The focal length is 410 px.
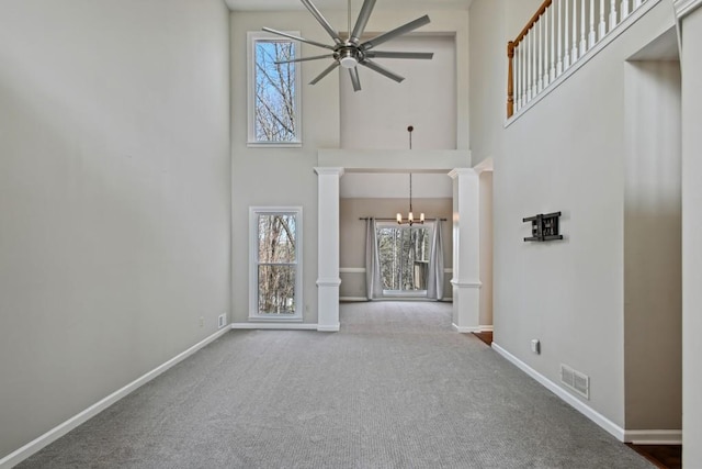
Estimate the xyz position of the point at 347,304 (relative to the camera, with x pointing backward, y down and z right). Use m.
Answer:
(-9.94, 1.68, -0.09)

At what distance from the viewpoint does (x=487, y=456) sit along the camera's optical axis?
8.14ft

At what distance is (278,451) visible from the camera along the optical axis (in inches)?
99.4

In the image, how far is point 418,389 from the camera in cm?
369

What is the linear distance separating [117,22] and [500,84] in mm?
4052

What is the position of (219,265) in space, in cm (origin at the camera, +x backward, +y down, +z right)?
(-589, 44, -187)

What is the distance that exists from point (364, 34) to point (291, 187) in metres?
2.71

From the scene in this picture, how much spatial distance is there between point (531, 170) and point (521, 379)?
2.02 meters

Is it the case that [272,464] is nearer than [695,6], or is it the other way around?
[695,6]

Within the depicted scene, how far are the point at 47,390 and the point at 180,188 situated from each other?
8.13ft

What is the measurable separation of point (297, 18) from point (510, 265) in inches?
192

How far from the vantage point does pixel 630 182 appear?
267 cm

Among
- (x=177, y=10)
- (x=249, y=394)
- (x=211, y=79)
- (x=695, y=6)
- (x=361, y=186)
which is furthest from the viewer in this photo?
(x=361, y=186)

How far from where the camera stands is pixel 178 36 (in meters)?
4.59

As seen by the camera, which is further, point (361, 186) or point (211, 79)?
point (361, 186)

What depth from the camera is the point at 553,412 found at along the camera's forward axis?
3150mm

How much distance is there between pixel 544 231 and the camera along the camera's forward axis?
3.71m

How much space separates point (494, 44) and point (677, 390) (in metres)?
4.27

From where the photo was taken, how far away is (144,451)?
2525 mm

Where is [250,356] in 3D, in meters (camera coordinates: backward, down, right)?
(-4.79, 1.41, -1.16)

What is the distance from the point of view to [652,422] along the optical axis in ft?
8.72

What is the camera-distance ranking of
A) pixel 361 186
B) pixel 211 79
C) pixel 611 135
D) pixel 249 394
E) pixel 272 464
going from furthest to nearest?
pixel 361 186 → pixel 211 79 → pixel 249 394 → pixel 611 135 → pixel 272 464

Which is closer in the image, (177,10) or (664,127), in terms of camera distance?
(664,127)
